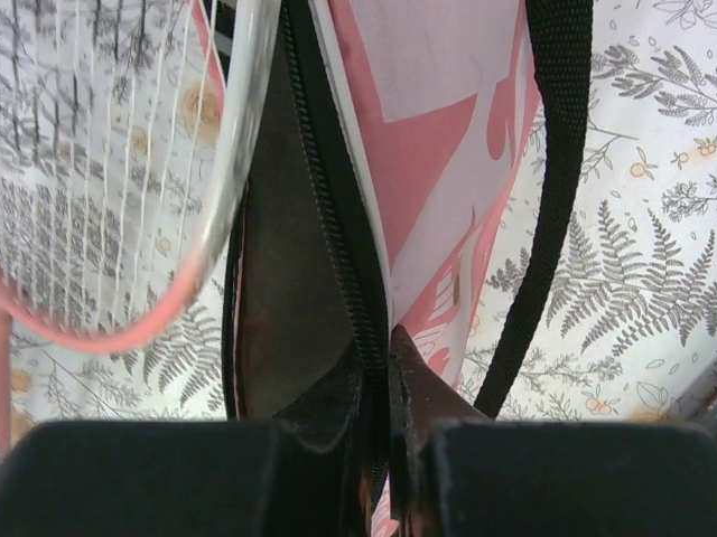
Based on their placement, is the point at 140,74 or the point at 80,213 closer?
the point at 140,74

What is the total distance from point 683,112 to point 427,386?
0.285 m

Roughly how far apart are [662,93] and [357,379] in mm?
285

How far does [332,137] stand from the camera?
0.333 feet

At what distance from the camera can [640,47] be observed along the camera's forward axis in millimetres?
273

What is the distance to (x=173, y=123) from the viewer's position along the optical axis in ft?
1.018

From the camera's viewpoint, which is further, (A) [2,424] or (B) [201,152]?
(A) [2,424]

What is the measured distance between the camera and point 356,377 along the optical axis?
3.89 inches

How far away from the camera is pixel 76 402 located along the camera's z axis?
0.367 meters

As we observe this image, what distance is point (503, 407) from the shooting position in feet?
1.096

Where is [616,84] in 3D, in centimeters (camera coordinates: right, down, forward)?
(15.3, -11.0, 27.9)

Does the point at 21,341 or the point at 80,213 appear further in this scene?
the point at 21,341

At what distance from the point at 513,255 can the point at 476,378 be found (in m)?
0.090

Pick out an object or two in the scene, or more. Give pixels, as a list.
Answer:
- strap (564,168)

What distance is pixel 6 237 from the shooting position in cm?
34.1

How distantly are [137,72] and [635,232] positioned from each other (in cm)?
32.8

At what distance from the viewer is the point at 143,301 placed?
342 millimetres

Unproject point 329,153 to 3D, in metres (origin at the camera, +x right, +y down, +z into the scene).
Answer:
(-0.006, -0.024, 0.102)
